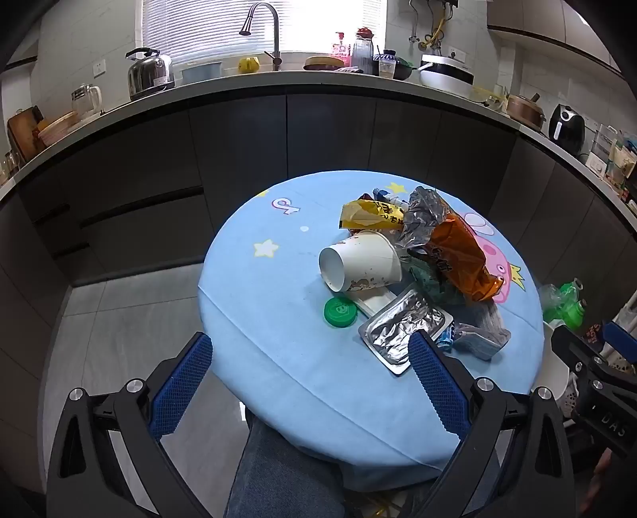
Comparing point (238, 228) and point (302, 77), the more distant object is point (302, 77).
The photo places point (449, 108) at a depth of 79 cm.
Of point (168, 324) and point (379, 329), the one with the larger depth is point (168, 324).
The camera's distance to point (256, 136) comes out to 76 cm.
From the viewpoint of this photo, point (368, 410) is 19 cm away.
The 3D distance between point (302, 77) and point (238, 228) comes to 62 cm.
